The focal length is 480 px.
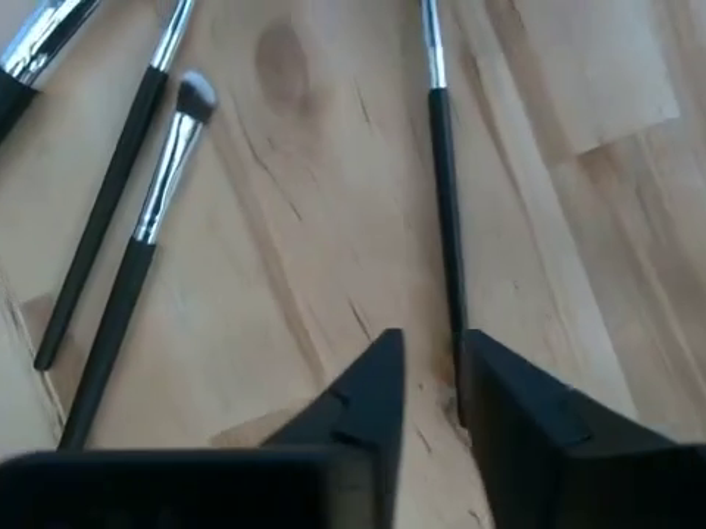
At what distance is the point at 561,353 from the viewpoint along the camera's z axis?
0.472 ft

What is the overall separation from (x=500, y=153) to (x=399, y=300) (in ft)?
0.182

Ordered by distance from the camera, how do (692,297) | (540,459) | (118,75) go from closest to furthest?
(540,459) < (692,297) < (118,75)

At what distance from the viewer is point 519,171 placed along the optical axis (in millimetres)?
143

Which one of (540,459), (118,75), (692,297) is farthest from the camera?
(118,75)

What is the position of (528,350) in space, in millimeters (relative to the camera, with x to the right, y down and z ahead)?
(55, 27, 145)

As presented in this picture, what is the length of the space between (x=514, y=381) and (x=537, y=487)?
0.056ft

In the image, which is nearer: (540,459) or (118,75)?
(540,459)

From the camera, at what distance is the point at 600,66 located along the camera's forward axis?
0.455 ft

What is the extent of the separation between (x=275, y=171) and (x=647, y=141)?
11.5cm

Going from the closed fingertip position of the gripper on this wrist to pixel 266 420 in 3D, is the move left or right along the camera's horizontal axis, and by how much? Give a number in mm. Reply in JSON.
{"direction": "left", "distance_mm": 48}

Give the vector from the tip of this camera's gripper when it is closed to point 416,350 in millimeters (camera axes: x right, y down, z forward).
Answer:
(0, 8, 42)

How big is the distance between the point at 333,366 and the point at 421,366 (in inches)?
1.11

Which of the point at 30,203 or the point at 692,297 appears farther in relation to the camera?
the point at 30,203

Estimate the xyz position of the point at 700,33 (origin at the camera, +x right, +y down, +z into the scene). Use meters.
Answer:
(0.105, -0.070, 0.134)

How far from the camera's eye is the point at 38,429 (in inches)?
6.62

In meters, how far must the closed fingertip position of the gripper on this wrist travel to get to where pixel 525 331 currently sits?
0.050

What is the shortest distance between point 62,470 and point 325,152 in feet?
0.415

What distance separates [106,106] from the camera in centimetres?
16.1

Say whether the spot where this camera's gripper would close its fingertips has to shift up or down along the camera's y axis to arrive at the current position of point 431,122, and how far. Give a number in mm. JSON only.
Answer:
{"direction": "up", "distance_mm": 62}

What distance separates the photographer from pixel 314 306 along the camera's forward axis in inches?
6.06

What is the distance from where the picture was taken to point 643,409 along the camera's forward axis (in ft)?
0.462

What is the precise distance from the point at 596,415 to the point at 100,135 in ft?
0.536

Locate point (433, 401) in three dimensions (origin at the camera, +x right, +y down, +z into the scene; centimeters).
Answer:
(2.6, 4.4, 15.0)

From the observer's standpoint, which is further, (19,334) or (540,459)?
(19,334)

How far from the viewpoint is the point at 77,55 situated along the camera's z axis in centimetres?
16.1

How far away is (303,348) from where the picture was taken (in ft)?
0.508
